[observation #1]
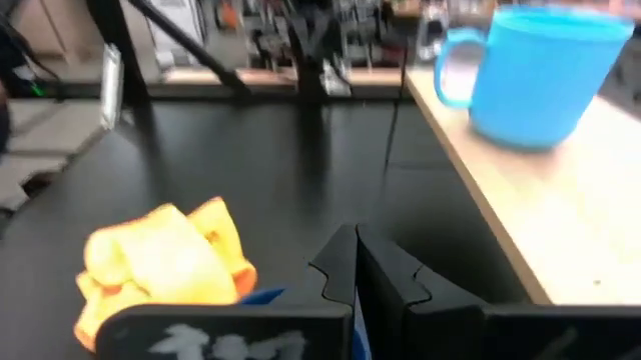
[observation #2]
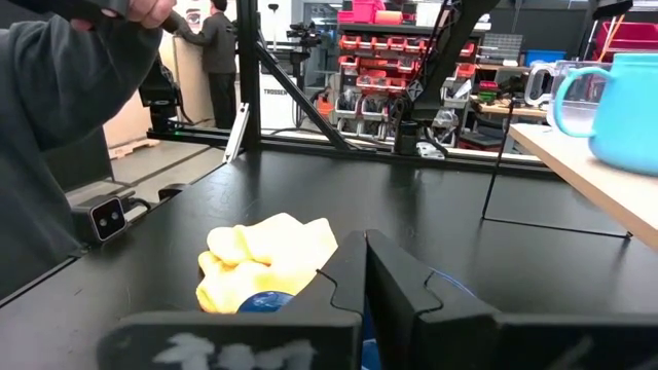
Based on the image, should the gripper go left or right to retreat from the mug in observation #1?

Left

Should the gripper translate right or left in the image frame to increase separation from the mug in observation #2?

Left

